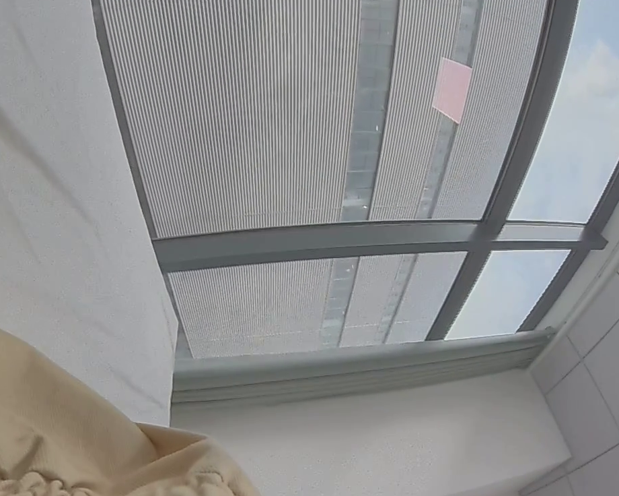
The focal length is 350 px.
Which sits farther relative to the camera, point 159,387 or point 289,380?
point 289,380

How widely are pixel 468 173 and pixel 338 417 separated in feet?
5.112

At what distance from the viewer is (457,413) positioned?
2.172 metres

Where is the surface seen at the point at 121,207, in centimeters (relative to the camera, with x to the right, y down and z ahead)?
(-54.9, -13.8, 95.4)

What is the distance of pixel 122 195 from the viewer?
0.976 m

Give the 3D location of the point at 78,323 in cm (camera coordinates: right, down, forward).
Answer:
(-44.7, 13.2, 57.3)

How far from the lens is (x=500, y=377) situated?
2.442 meters

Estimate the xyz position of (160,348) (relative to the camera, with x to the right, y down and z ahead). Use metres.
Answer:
(-0.555, 0.364, 1.188)

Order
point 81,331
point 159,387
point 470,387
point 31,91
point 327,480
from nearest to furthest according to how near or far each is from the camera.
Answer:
point 31,91
point 81,331
point 159,387
point 327,480
point 470,387

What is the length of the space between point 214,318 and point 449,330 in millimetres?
1549

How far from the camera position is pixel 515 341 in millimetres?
2254

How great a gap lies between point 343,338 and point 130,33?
1.796 metres

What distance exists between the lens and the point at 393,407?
214.9 centimetres

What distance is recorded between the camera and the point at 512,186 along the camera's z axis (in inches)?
65.38

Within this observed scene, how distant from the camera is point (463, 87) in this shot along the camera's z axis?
1307 millimetres

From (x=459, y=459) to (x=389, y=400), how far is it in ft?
1.956

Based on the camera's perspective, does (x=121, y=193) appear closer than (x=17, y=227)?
No

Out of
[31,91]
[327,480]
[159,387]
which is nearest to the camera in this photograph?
[31,91]

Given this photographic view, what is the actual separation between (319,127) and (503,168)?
93.2cm

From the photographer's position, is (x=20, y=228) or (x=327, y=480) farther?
(x=327, y=480)

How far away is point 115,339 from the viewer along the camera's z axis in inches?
29.92

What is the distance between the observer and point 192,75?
1.091 m

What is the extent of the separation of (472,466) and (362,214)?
1721mm
